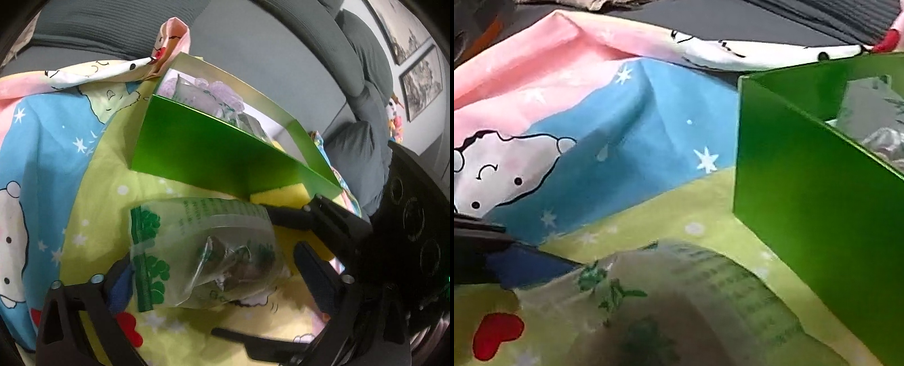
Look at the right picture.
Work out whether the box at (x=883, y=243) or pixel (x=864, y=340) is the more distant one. pixel (x=864, y=340)
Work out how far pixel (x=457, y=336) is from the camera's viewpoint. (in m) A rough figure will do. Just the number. 0.16
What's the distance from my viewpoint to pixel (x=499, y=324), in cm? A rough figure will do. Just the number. 16
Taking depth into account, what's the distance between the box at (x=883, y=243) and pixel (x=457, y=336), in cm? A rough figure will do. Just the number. 17
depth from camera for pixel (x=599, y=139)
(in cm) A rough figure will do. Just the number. 25
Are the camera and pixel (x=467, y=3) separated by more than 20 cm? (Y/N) N
